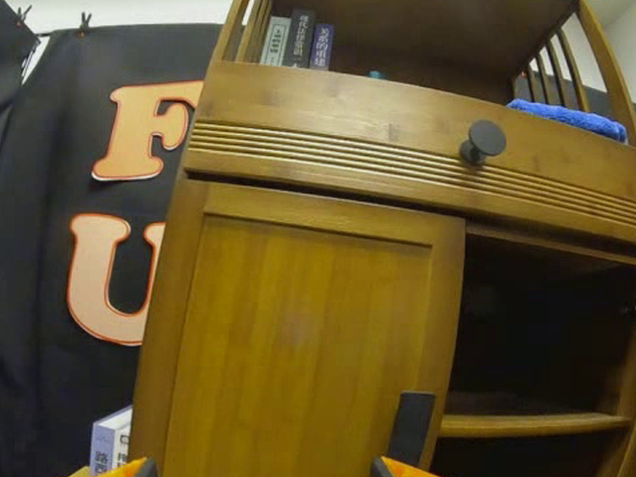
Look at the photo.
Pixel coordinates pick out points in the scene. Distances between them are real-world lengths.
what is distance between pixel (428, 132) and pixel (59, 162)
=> About 92.5 centimetres
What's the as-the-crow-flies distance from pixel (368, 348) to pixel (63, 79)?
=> About 113.8 centimetres
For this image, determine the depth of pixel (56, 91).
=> About 94.1 centimetres
